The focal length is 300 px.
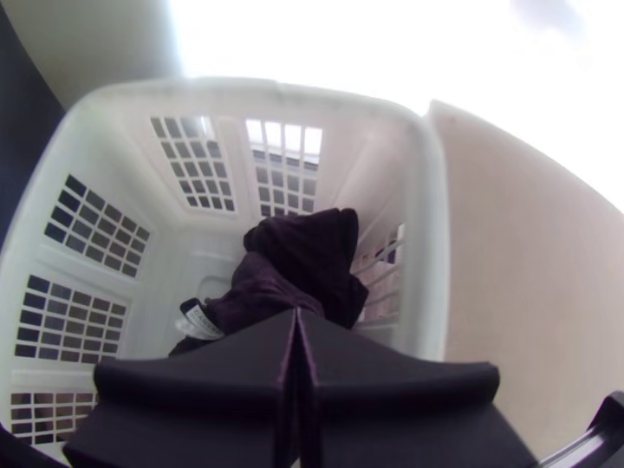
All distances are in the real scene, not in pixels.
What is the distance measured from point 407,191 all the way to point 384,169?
4.5 centimetres

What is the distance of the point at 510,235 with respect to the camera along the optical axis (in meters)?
0.255

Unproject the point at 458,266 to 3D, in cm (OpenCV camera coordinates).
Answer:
(12.6, 2.7, 23.4)

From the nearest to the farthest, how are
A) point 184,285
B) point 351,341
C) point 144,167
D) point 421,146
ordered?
point 351,341 < point 421,146 < point 144,167 < point 184,285

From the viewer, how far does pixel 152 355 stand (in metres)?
0.397

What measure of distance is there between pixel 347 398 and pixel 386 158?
0.253 metres

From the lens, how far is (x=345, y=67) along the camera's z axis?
1.410 ft

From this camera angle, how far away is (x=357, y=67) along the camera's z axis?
42.4cm

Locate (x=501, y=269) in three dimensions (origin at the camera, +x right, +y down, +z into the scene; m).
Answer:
(0.179, 0.033, 0.240)

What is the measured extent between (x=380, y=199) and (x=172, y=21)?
18.77 inches

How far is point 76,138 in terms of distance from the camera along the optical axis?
0.256m

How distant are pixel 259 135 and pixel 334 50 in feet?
0.787

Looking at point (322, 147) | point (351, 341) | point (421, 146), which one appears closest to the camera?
point (351, 341)

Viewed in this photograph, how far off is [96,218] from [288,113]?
0.278m

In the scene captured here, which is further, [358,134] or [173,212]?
[173,212]

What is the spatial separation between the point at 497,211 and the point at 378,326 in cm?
16.8

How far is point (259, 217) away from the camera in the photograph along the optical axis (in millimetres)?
439

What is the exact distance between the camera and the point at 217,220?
467mm

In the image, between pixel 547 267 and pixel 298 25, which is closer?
pixel 547 267

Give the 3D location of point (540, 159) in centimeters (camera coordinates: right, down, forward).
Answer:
(31.0, -10.2, 30.9)

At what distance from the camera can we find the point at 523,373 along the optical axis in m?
0.207

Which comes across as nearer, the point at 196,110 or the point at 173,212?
the point at 196,110

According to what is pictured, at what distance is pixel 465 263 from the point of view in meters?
0.236
